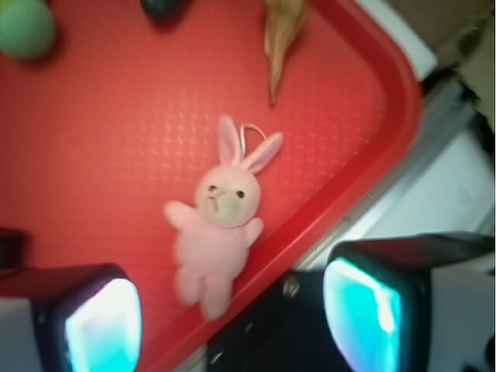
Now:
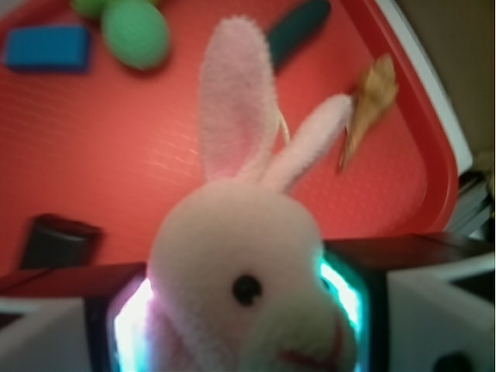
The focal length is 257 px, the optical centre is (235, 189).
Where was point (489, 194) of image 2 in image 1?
[466, 88]
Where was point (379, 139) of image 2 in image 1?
[311, 57]
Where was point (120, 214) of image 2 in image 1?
[42, 212]
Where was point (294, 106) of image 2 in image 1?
[202, 46]
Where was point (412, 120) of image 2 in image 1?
[343, 26]
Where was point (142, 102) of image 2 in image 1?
[41, 89]
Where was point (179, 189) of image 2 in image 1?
[97, 169]
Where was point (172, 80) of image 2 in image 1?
[66, 58]
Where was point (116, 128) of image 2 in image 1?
[20, 123]
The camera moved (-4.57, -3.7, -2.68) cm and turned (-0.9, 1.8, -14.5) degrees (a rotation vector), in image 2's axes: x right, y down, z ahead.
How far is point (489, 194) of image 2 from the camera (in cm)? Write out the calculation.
Same point in image 1: (466, 88)
Lens distortion: too large to triangulate
Depth ≈ 20.0 cm
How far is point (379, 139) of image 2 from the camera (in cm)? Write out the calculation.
Same point in image 1: (311, 57)
Lens distortion: small
Corrected for the turn = (311, 57) rotated by (0.9, -1.8, 14.5) degrees = (334, 76)
Parallax in y = 76 − 139 = -63 px
Pixels from centre = 76 − 189 = -113 px
Depth = (focal length × move down − pixels from centre × move ahead) ÷ parallax = (257 × (-3.7) − (-113) × (-2.68)) ÷ (-63) = (-950.9 − 302.84) ÷ (-63) = -1253.74 ÷ (-63) = 19.9 cm
